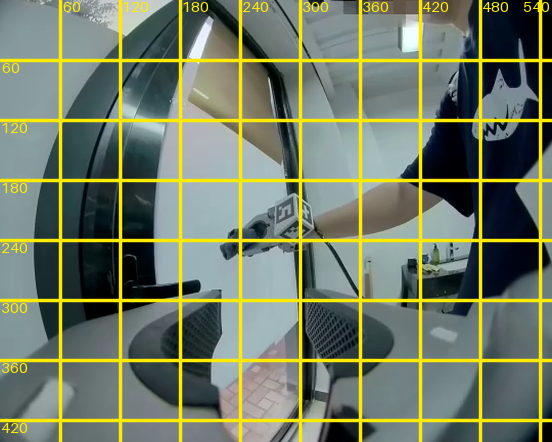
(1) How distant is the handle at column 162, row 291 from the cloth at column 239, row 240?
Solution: 200 millimetres.
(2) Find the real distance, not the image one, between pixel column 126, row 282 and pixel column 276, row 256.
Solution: 527 millimetres.
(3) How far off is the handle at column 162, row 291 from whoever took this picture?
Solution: 191 millimetres.
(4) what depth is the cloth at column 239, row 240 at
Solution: 357 millimetres.
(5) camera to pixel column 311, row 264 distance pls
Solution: 861 millimetres.
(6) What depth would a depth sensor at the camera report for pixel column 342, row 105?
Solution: 1263 millimetres.
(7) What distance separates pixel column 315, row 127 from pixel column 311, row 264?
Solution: 863 millimetres.
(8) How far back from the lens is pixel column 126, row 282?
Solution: 172 millimetres.
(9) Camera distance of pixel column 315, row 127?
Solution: 918 millimetres.
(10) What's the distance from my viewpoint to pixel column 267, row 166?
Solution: 677 millimetres.
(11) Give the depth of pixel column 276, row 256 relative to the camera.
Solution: 640 millimetres.
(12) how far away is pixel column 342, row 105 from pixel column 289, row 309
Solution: 1755 millimetres.
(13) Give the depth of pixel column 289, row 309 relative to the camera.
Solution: 684 millimetres.
